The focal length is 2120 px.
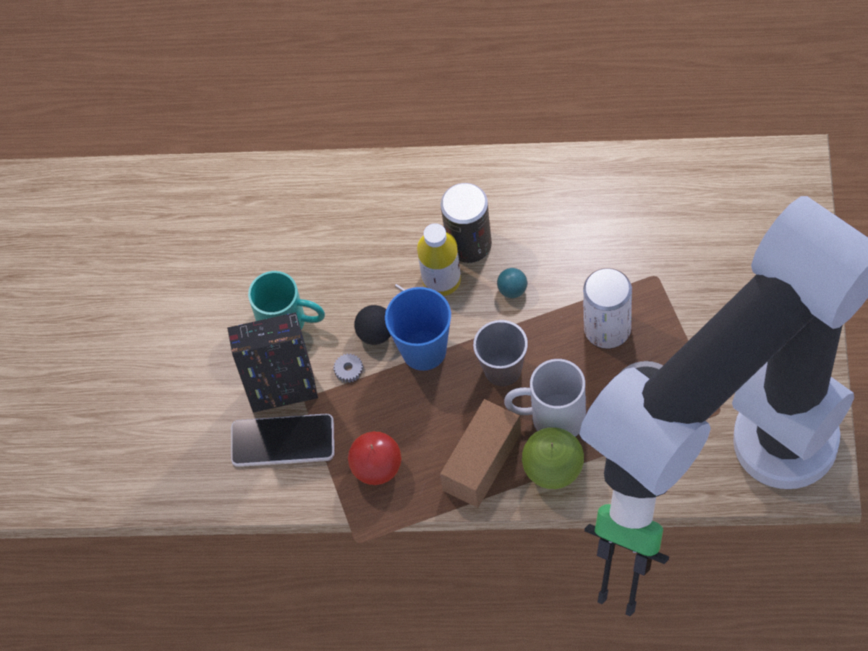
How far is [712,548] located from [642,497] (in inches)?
41.07

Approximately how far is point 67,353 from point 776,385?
102.3 cm

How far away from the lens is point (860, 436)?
3.65 meters

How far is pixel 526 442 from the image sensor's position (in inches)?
112.57

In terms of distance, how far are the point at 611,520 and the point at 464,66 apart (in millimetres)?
1619

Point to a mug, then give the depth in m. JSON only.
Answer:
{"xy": [280, 299], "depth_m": 3.048}

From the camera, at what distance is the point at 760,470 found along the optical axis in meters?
2.84

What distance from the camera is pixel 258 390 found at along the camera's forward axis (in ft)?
9.56

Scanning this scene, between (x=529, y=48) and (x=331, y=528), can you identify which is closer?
(x=331, y=528)

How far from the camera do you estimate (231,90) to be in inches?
160.33

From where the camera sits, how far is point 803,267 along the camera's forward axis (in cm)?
240.9

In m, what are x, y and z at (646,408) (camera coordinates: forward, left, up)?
(2.523, -0.252, -0.098)

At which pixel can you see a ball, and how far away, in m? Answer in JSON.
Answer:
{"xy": [512, 283], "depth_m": 2.989}

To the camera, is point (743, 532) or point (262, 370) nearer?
point (262, 370)

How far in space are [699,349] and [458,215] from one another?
0.57 metres

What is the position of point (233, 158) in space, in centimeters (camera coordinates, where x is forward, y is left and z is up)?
(316.9, 30.0, 25.0)

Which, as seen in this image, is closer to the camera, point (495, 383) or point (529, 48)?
point (495, 383)

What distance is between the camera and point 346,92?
4.05 metres

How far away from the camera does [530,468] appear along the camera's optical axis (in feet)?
9.32
